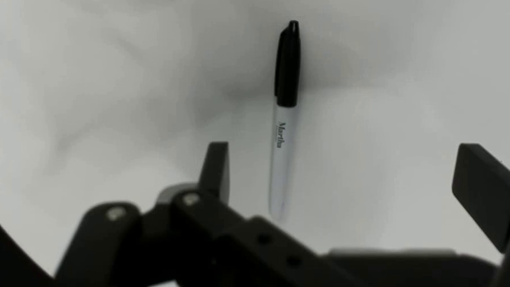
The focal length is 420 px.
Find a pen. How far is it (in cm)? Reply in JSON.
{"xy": [288, 51], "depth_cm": 26.4}
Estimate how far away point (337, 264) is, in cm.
9.0
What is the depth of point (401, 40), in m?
0.265
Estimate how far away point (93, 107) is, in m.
0.292
